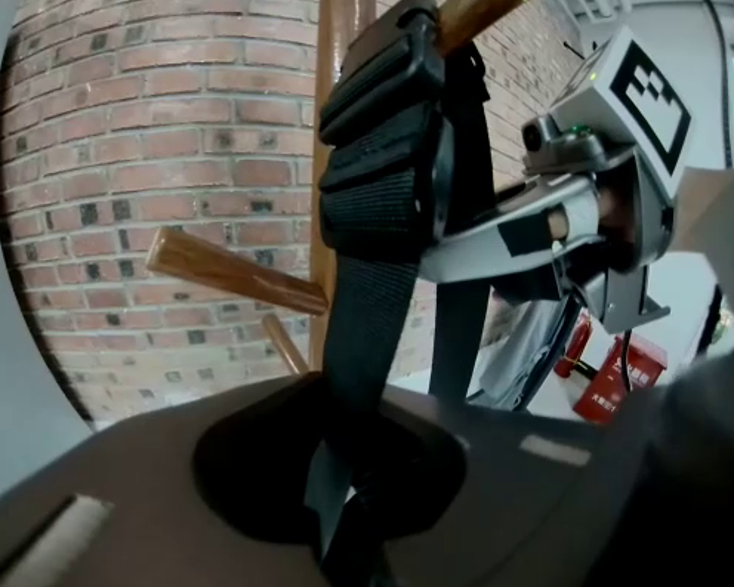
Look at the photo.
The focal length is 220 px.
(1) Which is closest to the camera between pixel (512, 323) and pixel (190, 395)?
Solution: Pixel (190, 395), it seems.
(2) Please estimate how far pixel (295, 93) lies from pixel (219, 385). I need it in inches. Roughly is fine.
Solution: They're about 28 in apart.
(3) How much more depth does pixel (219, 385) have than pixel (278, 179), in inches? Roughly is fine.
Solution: Pixel (219, 385) is 6 in farther back.
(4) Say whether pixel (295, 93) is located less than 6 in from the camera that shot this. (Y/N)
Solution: N
